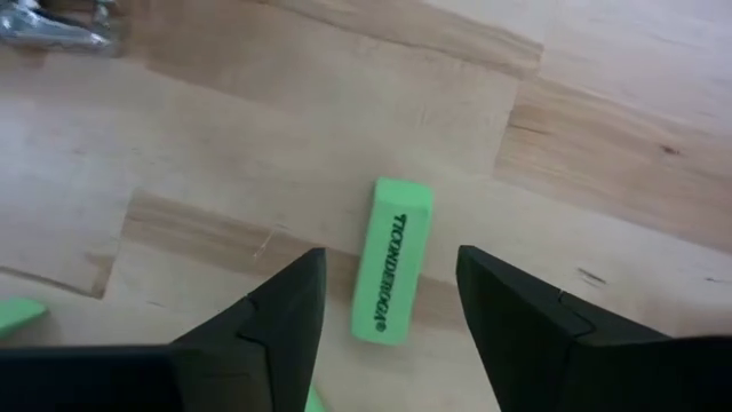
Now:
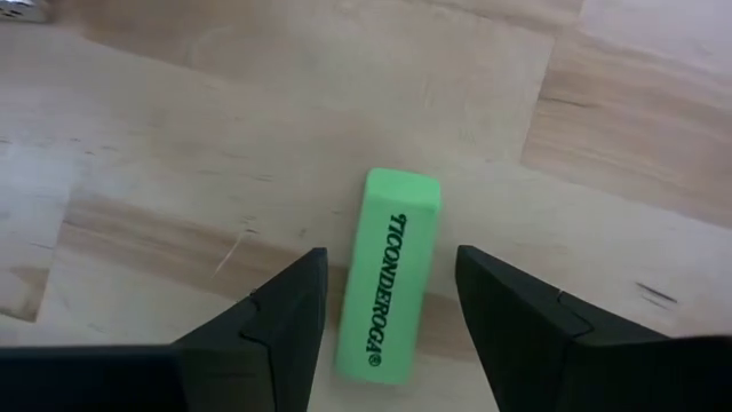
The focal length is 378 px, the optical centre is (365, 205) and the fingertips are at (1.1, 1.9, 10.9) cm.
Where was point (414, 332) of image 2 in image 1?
[411, 305]
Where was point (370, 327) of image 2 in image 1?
[377, 301]
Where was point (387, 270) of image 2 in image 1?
[391, 257]
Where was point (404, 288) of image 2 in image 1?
[404, 272]
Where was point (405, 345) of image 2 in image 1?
[405, 315]
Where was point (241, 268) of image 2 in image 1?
[275, 256]
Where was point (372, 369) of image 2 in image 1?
[378, 333]
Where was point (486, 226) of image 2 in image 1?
[467, 223]
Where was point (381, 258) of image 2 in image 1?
[387, 248]
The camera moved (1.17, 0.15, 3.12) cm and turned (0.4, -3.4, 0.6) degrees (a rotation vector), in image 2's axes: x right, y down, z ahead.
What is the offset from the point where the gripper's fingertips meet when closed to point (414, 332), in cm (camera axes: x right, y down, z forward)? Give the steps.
Match in image 1: (411, 305)
Lens distortion: small
With the camera's turn undone = (411, 305) rotated by (-0.4, 3.4, -0.6) degrees = (435, 308)
Parallax in y = 308 − 332 = -24 px
Pixels from centre = 308 − 205 = 103 px
Depth = (focal length × move down − pixels from centre × move ahead) ÷ parallax = (378 × 0.15 − 103 × 3.12) ÷ (-24) = (56.7 − 321.36) ÷ (-24) = -264.66 ÷ (-24) = 11.0 cm
Right of the camera = (x − centre x) × depth ÷ focal length = (414 − 365) × 11.0 ÷ 378 = 1.4 cm
Down from the camera = (y − centre y) × depth ÷ focal length = (332 − 205) × 11.0 ÷ 378 = 3.7 cm
Offset = (right, down, depth) − fingertips = (1.4, 3.7, 11.0) − (1.1, 1.9, 10.9) = (0.3, 1.8, 0.1) cm
Would the fingertips close on that exact spot? maybe
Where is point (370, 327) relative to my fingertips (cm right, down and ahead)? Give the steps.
Match in image 1: (377, 301)
Lens distortion: small
With the camera's turn undone = (377, 301) rotated by (-0.4, 3.4, -0.6) degrees = (401, 304)
Parallax in x = 401 − 370 = 31 px
Pixels from centre = 401 − 365 = 36 px
Depth = (focal length × move right − pixels from centre × move ahead) ÷ parallax = (378 × 1.17 − 36 × 3.12) ÷ 31 = (442.26 − 112.32) ÷ 31 = 329.94 ÷ 31 = 10.6 cm
Right of the camera = (x − centre x) × depth ÷ focal length = (370 − 365) × 10.6 ÷ 378 = 0.1 cm
Down from the camera = (y − centre y) × depth ÷ focal length = (327 − 205) × 10.6 ÷ 378 = 3.4 cm
Offset = (right, down, depth) − fingertips = (0.1, 3.4, 10.6) − (1.1, 1.9, 10.9) = (-1.0, 1.5, -0.3) cm
Would the fingertips close on that exact spot? maybe
